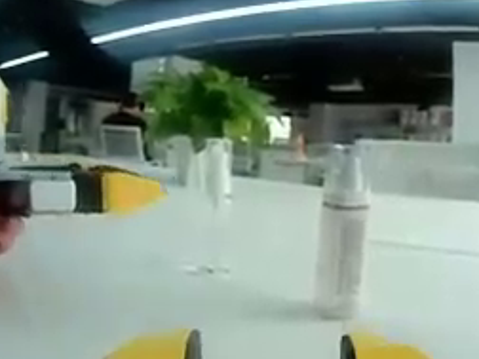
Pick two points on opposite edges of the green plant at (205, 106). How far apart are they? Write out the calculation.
Real size ≈ 31.4 cm
Edge pixels: (148, 111), (269, 101)
Size in pixels = √((269 − 148)² + (111 − 101)²) = 121 px
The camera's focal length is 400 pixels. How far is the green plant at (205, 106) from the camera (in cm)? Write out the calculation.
Distance from the camera = focal length × real size / size in pixels = 400 × 31.4 / 121 = 103.8 cm
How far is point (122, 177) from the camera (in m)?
0.271
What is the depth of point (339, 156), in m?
0.281
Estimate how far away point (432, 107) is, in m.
5.091
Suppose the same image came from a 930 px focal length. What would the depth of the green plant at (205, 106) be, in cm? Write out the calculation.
Distance from the camera = focal length × real size / size in pixels = 930 × 31.4 / 121 = 241.3 cm
